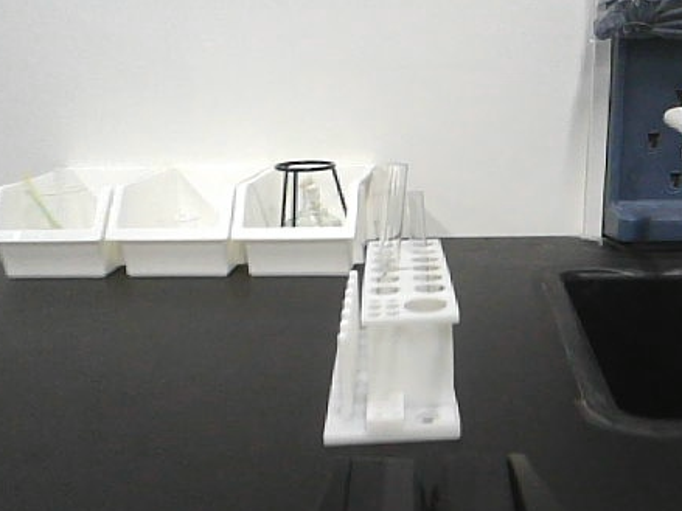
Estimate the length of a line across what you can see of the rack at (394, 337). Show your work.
Actual span: about 8.5 cm
Edge pixels: (337, 337), (452, 337)
Span in the image = 452 - 337 = 115 px
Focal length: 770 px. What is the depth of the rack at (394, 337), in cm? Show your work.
Distance from the camera = focal length * actual span / span in the image = 770 * 8.5 / 115 = 56.9 cm
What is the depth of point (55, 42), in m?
1.129
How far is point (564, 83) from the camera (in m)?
1.104
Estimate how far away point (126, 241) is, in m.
0.972
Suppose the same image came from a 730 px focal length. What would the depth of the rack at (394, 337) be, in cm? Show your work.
Distance from the camera = focal length * actual span / span in the image = 730 * 8.5 / 115 = 54.0 cm
